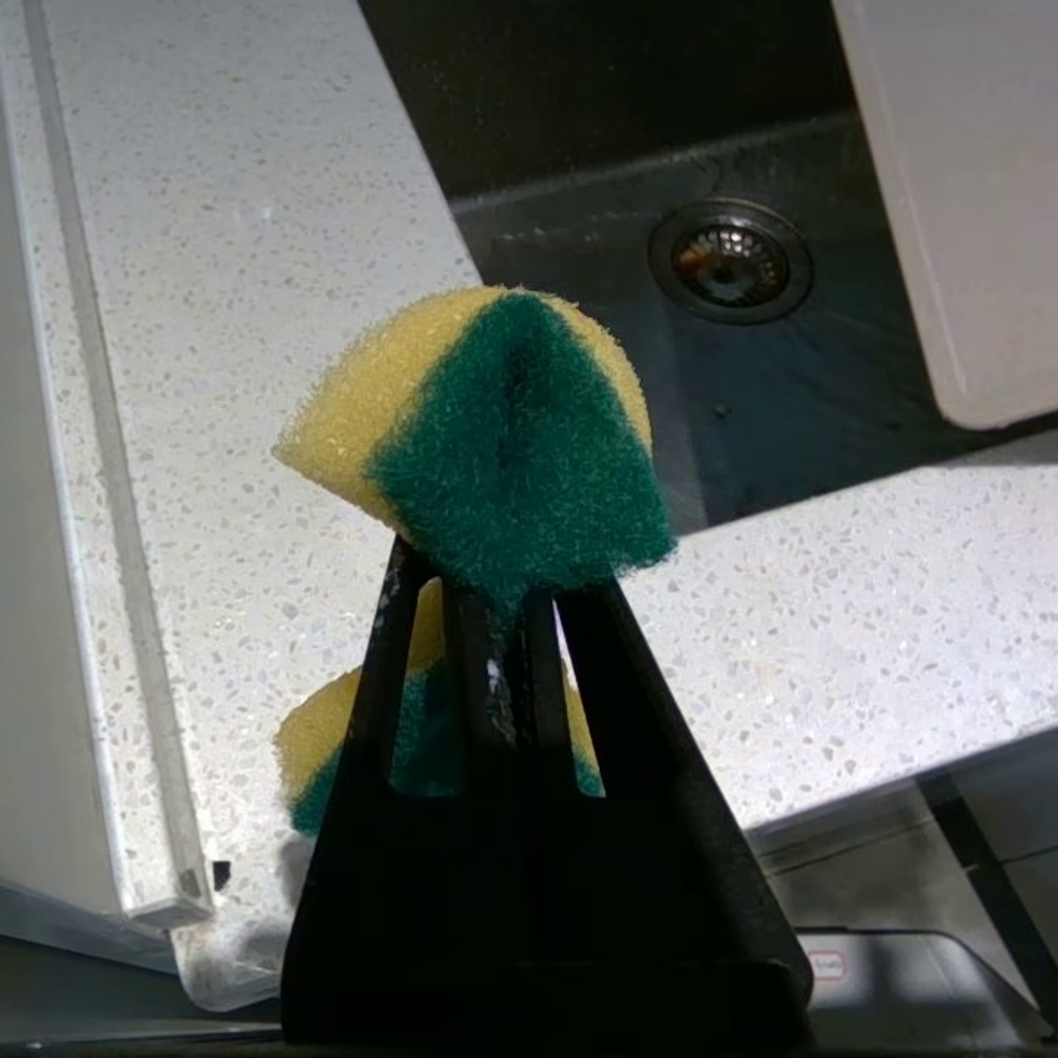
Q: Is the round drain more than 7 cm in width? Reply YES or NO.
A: YES.
